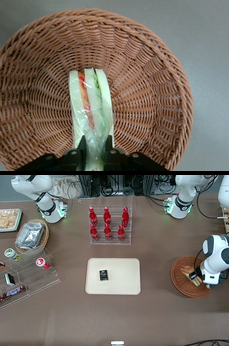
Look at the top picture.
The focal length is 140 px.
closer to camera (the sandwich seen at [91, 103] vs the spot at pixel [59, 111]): sandwich seen at [91, 103]
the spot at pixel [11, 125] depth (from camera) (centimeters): 21.8
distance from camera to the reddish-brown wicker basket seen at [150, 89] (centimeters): 22.6
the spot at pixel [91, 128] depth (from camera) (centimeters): 15.4
